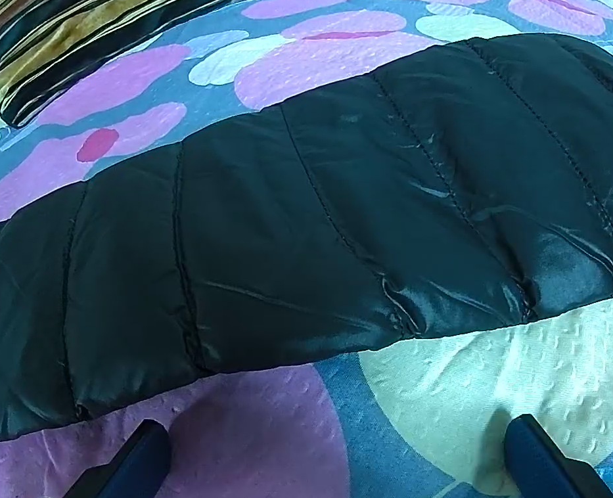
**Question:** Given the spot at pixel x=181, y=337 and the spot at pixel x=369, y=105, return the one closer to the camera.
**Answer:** the spot at pixel x=181, y=337

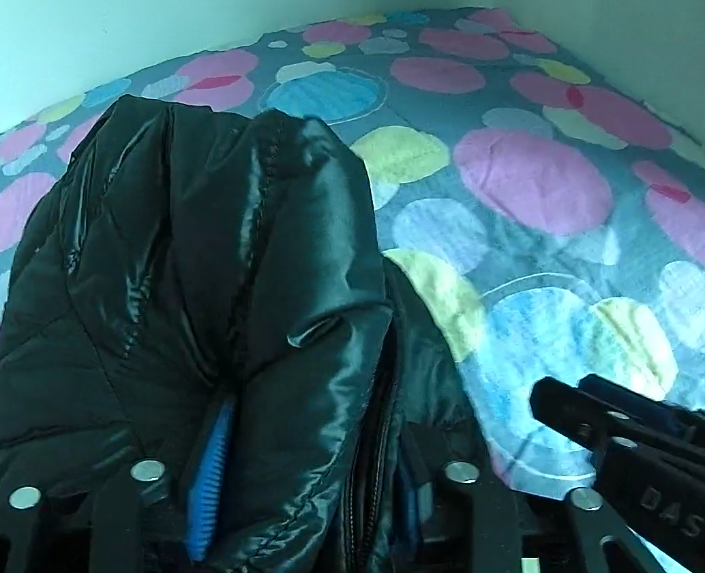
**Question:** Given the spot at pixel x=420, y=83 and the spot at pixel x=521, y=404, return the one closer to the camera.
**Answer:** the spot at pixel x=521, y=404

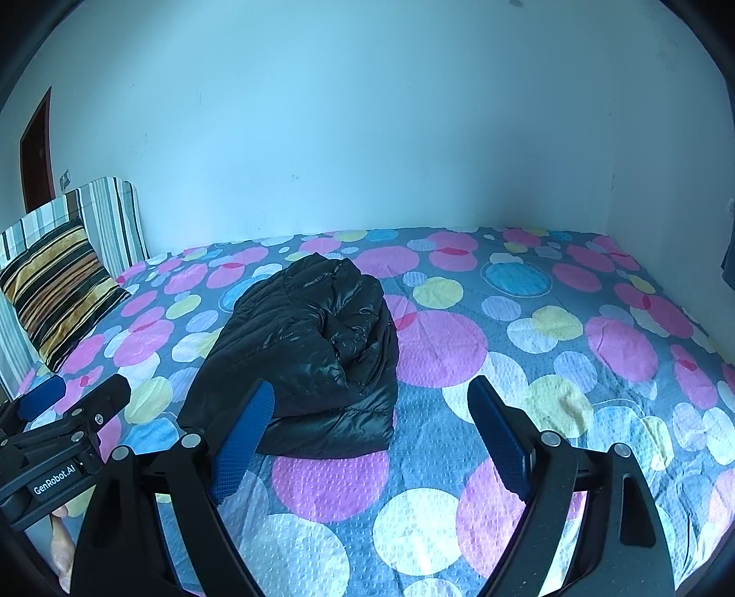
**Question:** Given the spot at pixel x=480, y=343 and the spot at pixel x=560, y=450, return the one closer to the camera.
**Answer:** the spot at pixel x=560, y=450

